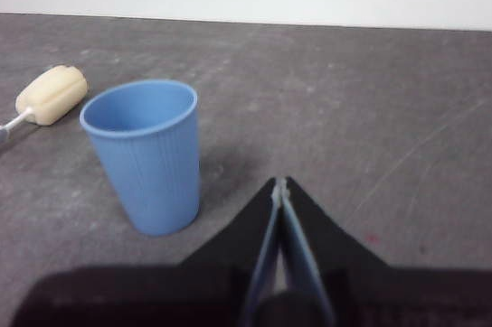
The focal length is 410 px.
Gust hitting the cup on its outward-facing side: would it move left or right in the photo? Right.
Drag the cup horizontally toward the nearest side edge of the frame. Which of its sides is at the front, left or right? Left.
